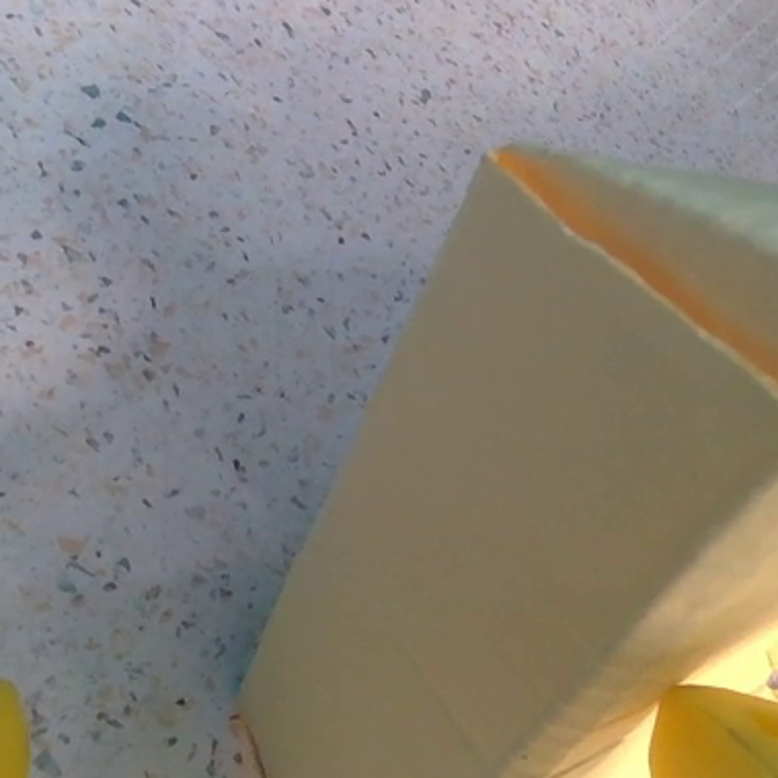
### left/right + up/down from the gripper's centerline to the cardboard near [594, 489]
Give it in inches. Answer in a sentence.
Slide 0.9 inches right and 1.4 inches up.

